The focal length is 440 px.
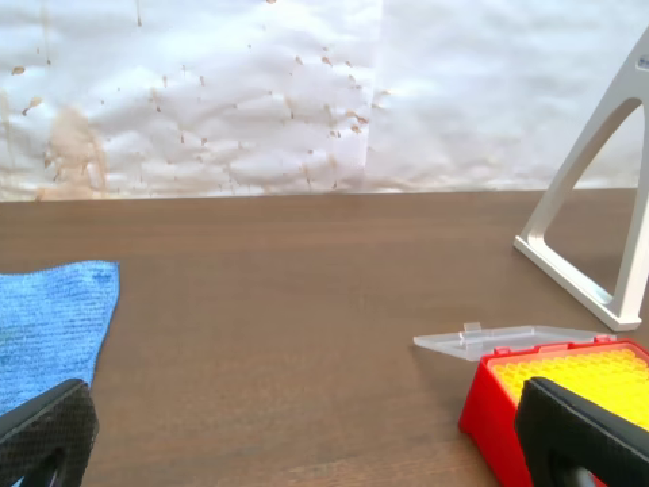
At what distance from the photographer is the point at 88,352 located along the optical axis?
32.1 centimetres

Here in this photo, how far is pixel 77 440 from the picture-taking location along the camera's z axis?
0.297 ft

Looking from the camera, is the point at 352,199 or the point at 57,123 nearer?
the point at 57,123

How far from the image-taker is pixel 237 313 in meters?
0.39

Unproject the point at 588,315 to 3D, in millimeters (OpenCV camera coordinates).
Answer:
(257, 71, 441)

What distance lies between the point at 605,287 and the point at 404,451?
13.31 inches

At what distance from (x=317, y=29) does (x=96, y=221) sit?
362 mm

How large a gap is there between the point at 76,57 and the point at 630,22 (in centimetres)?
76.6

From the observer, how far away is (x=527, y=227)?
54.0 cm

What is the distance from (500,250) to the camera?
54.4 cm

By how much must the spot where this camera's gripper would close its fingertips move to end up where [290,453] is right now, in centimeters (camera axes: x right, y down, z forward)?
(-1.6, 9.7, 18.0)

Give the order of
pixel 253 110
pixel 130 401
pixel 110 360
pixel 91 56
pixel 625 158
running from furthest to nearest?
pixel 625 158 → pixel 253 110 → pixel 91 56 → pixel 110 360 → pixel 130 401

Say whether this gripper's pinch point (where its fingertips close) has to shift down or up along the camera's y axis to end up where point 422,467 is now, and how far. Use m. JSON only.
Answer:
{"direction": "down", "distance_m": 0.105}

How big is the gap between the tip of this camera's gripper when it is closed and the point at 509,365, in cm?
24.2

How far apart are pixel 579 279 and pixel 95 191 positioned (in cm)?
58.5

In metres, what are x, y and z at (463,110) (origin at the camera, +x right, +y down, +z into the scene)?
(0.203, -0.195, 0.657)

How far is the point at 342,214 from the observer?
593 millimetres

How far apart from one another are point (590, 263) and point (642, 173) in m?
0.17

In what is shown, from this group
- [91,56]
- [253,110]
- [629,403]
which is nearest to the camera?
[629,403]

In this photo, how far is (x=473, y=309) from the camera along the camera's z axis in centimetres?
43.5

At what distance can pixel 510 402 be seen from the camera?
0.857 ft

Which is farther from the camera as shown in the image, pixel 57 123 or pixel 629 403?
pixel 57 123

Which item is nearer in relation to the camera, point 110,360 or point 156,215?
point 110,360

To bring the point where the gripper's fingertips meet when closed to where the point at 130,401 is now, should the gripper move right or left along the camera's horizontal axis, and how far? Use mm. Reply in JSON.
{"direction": "left", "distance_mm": 129}

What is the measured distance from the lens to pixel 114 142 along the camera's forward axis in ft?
1.78

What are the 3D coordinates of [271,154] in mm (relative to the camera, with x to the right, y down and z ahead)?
(-75, -123, 607)

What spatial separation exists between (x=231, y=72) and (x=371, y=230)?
10.45 inches
